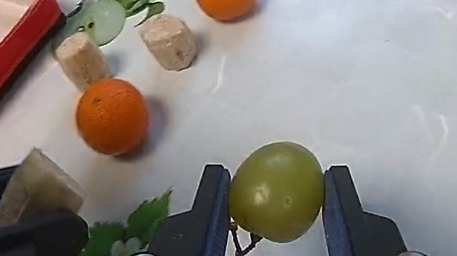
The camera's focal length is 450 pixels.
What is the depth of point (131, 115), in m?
0.20
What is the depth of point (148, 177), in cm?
19.8
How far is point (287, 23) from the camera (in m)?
0.24
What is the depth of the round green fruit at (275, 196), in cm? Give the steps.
Physical size ≈ 2.7 cm
Edges: (262, 237), (294, 142)
Size in the image = √((294 - 262)² + (237 - 142)²) = 100 px
Distance = focal length × physical size / size in the image = 450 × 2.7 / 100 = 12.2 cm
